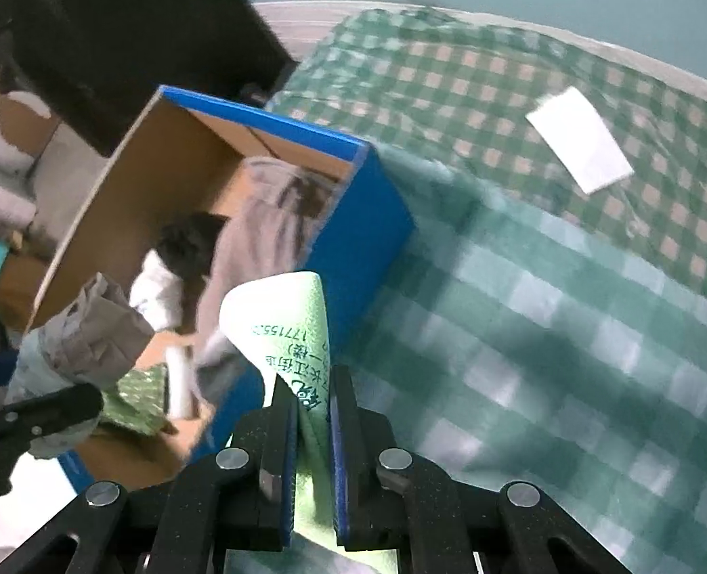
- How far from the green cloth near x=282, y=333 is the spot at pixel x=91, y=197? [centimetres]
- Approx. 29.1 centimeters.
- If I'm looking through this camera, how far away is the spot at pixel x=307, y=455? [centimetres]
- Approx. 10.1 centimeters.
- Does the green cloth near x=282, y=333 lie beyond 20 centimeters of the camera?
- No.
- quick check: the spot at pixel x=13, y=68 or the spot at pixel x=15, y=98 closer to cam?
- The spot at pixel x=13, y=68.
